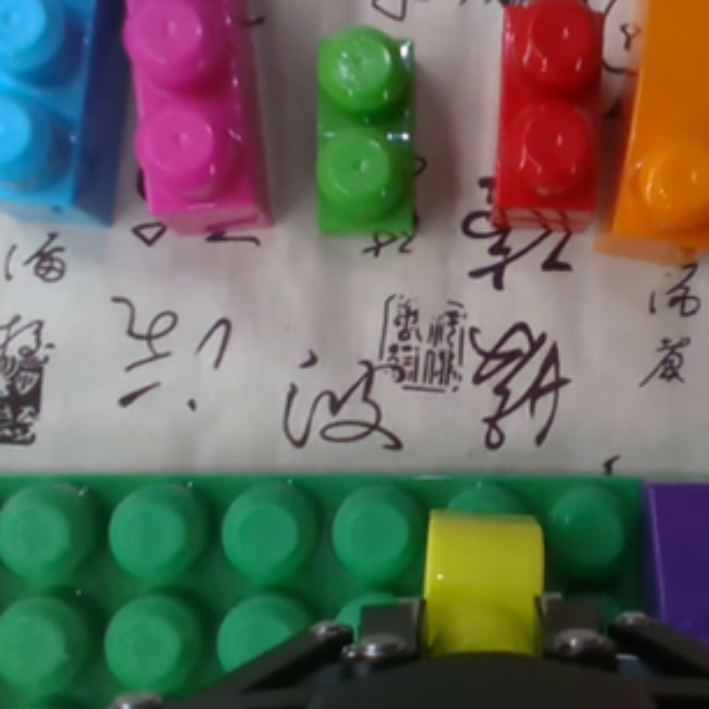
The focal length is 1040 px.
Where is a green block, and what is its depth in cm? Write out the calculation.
Location: (364, 61)
Opposite edges: (364, 28), (364, 232)
Size in the image = 232 - 28 = 204 px
Actual size ≈ 6.2 cm
Distance = focal length × actual size / size in the image = 1040 × 6.2 / 204 = 31.6 cm
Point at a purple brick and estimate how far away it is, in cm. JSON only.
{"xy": [705, 571], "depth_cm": 29.7}
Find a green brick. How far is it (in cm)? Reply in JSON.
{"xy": [45, 594], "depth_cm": 30.4}
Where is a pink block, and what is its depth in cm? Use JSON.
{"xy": [191, 47], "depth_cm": 29.5}
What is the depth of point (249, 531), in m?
0.303
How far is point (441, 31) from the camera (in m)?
0.359
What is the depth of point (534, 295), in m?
0.353
